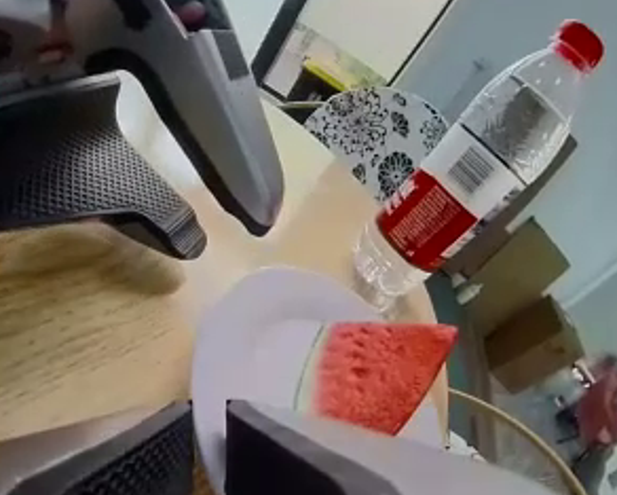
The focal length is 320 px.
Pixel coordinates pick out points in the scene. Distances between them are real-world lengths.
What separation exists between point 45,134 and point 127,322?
0.277 feet

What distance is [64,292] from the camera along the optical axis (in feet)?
0.329

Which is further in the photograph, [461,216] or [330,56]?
[330,56]

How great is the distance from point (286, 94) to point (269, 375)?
9.148 ft

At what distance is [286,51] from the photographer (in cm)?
239.4

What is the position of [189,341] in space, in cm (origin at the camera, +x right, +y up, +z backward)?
(-4.8, -4.0, -12.4)

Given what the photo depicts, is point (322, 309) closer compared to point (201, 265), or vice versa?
point (201, 265)

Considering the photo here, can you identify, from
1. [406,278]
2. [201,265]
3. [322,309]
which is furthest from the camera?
[406,278]

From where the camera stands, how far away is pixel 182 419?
2.77 inches

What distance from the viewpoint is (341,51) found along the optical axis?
232.5 cm

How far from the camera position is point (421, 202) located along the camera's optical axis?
0.694 feet

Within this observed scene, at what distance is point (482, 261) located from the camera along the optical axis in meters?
2.452

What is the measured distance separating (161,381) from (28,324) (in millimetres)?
55

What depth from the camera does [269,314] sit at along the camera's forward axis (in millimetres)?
154

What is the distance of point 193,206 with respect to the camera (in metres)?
0.184

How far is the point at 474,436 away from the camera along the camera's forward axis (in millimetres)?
1611

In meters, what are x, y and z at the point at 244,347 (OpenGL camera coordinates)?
(-0.026, -0.043, -0.130)

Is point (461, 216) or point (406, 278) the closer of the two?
point (461, 216)

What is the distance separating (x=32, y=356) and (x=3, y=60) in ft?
0.342

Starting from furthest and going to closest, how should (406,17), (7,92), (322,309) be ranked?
(406,17)
(322,309)
(7,92)

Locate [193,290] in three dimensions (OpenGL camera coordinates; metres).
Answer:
(-0.053, -0.021, -0.143)

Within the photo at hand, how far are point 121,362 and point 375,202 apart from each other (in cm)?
32.8

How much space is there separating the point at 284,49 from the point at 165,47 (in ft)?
9.077
